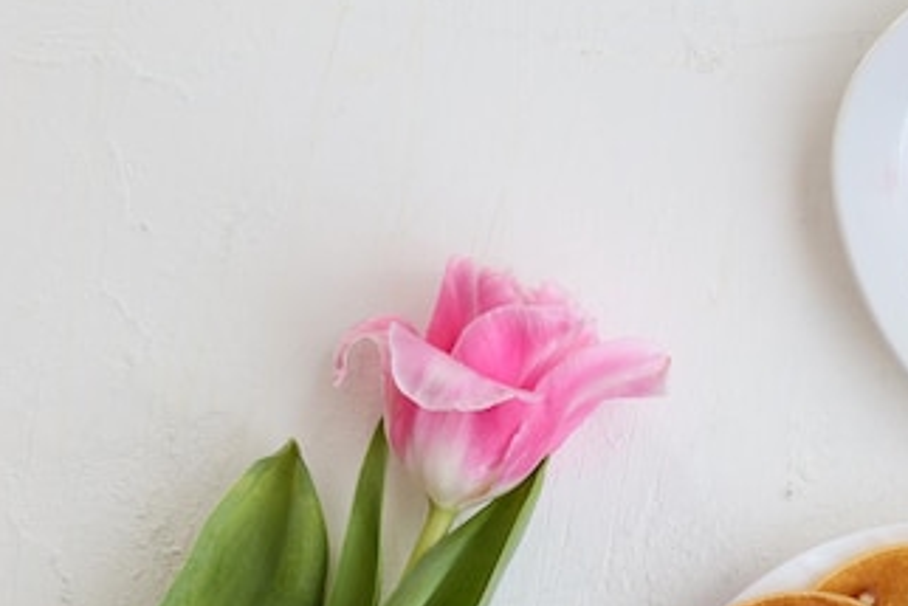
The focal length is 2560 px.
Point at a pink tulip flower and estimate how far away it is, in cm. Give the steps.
Position in the image: (494, 381)
Edges: (384, 407), (652, 348)
Span in the image = √((652 − 384)² + (407 − 348)²) = 274 px
Actual span ≈ 8.3 cm
Depth = focal length × actual span ÷ span in the image = 2560 × 8.3 ÷ 274 = 77.5 cm
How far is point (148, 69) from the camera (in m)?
0.829
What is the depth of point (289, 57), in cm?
82.9
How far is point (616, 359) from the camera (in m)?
0.775
